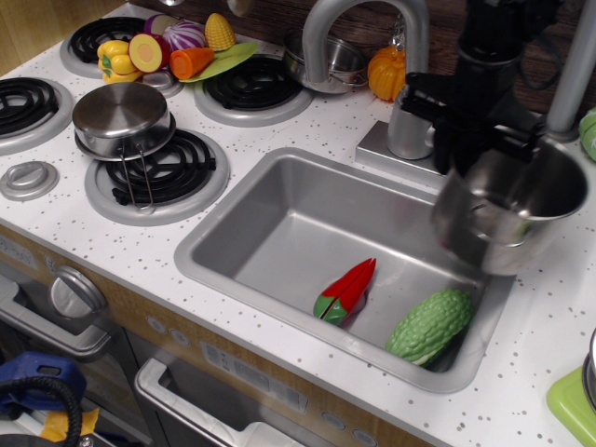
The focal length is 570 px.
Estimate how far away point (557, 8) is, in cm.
33.5
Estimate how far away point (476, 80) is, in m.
0.36
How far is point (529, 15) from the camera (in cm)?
31.2
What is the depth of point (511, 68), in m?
0.37
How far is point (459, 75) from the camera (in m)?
0.36
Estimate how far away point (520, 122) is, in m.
0.37
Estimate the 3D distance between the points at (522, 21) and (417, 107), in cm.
10.2
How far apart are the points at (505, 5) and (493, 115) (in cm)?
8.0
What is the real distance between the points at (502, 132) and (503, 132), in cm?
0.1
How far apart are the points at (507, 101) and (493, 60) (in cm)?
5.4
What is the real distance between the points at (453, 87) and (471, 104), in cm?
1.7
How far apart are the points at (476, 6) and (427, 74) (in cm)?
7.8
